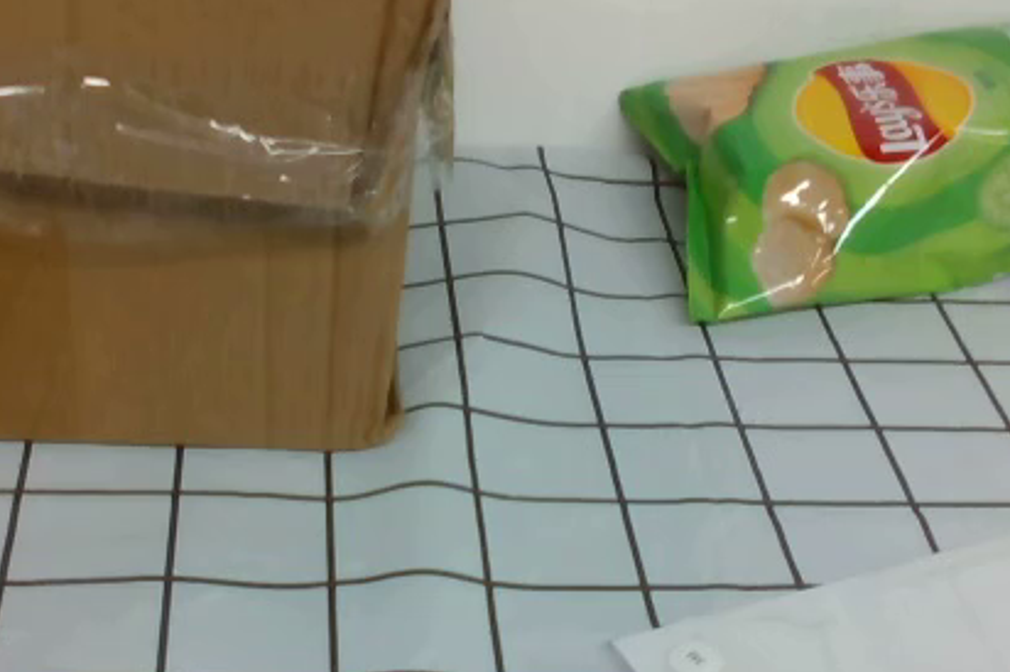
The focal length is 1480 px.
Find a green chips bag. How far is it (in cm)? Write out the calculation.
Position in the image: (935, 163)
Edge pixels: (886, 41), (932, 290)
Apparent size = sqrt((932 - 886)**2 + (290 - 41)**2) = 253 px
Physical size ~ 9.9 cm
Depth = focal length * physical size / apparent size = 1480 * 9.9 / 253 = 57.9 cm
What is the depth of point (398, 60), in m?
0.378
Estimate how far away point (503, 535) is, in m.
0.463
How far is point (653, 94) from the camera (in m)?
0.616
